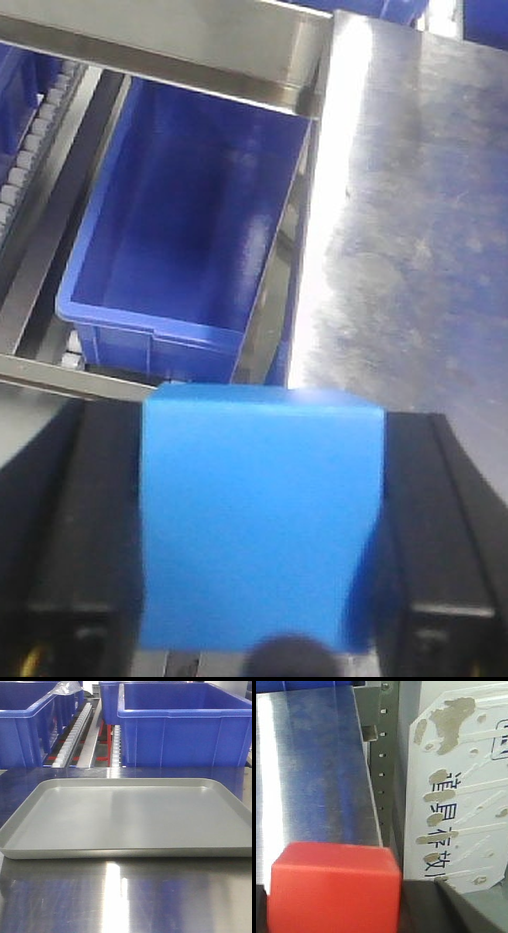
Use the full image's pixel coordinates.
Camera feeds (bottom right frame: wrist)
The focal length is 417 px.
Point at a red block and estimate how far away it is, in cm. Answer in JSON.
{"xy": [333, 913], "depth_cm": 10.1}
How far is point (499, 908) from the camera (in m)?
1.19
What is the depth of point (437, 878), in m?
1.13
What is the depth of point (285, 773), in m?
0.41
